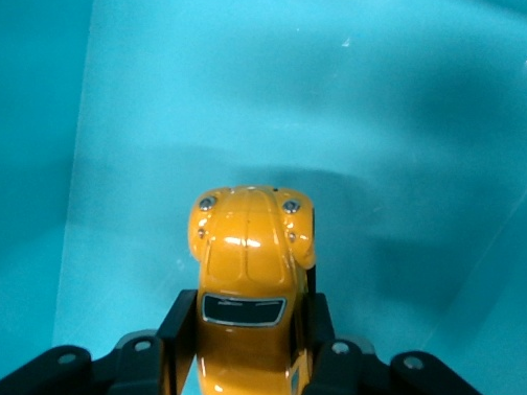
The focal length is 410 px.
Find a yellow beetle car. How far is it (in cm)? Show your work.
Location: (249, 233)
Edges: (198, 304), (301, 304)
Size in pixels = 301 - 198 = 103 px
True size: about 3.5 cm
Distance from the camera = focal length * true size / size in pixels = 410 * 3.5 / 103 = 13.9 cm
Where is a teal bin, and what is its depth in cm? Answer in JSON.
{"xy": [405, 72], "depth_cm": 17.8}
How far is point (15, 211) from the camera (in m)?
0.193
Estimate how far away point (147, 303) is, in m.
0.253
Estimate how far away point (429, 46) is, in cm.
17.2
